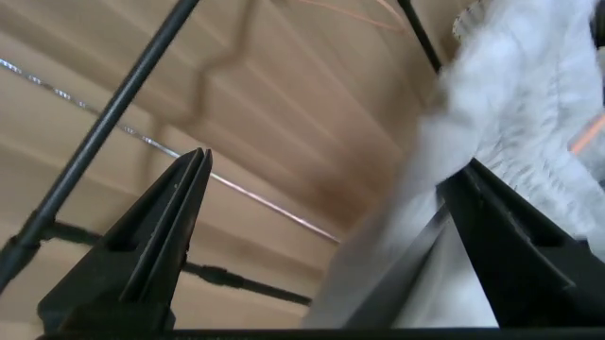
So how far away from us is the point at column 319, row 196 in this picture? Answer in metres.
0.885
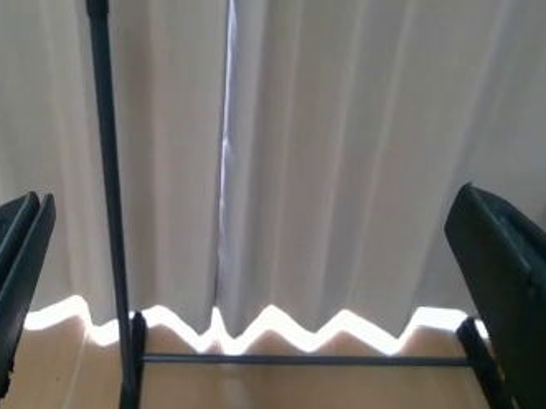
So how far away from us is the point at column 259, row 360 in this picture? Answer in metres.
1.095
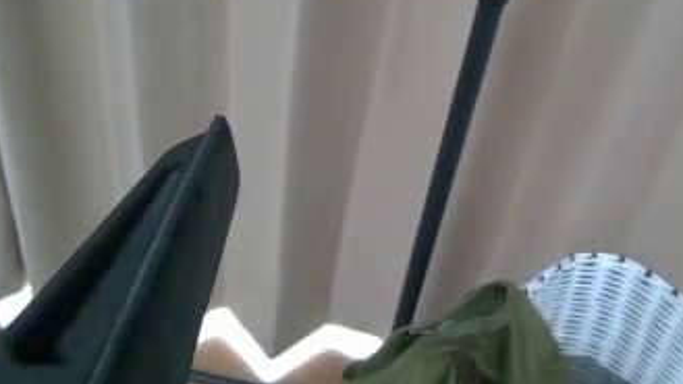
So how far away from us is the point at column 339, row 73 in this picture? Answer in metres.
0.787
